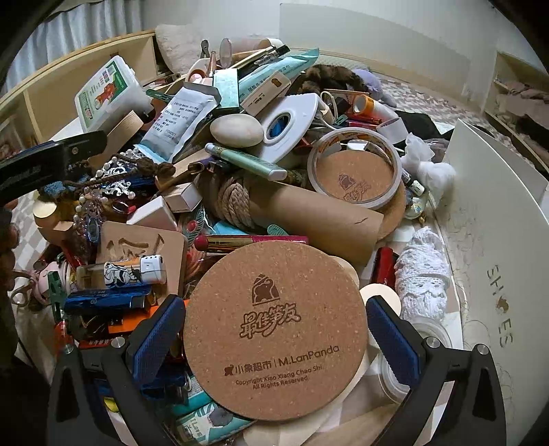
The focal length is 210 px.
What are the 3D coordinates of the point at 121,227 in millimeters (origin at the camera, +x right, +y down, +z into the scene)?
(-115, -7, 126)

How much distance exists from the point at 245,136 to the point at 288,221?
0.274 feet

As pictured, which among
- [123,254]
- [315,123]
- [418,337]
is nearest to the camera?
[418,337]

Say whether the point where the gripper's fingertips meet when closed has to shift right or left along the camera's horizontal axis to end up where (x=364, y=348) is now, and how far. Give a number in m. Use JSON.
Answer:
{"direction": "right", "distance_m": 0.038}

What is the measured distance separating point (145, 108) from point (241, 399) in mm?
302

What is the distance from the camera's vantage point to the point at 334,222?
0.461 feet

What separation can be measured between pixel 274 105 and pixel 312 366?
0.219 m

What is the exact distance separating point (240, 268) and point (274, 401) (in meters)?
0.068

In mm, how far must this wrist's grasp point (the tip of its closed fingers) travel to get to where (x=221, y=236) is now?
56

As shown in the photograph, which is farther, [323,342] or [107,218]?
[107,218]

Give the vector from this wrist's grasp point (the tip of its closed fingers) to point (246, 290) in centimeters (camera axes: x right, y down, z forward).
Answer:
(-1.6, -1.0, -2.8)

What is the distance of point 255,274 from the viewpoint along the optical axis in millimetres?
104

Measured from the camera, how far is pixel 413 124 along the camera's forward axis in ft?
0.929

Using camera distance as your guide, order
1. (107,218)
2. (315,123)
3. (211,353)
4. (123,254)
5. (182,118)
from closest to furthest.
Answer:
(211,353) → (123,254) → (107,218) → (182,118) → (315,123)

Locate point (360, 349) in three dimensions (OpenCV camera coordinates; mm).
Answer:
(37, 51, 80)

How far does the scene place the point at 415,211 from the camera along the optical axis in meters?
0.183

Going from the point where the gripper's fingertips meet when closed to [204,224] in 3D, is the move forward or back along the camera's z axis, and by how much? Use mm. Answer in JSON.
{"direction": "forward", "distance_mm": 44}

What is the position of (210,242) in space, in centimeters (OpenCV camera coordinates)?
(-4.6, 0.4, 14.2)

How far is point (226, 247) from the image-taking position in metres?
0.141

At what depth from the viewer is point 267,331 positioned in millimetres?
89

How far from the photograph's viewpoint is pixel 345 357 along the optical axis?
0.079m

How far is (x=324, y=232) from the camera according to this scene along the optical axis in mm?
143

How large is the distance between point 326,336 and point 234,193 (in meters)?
0.128

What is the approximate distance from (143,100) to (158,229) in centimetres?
18.7

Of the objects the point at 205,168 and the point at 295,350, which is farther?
the point at 205,168

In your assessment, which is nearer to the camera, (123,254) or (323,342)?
(323,342)

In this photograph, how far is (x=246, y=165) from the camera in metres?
0.155
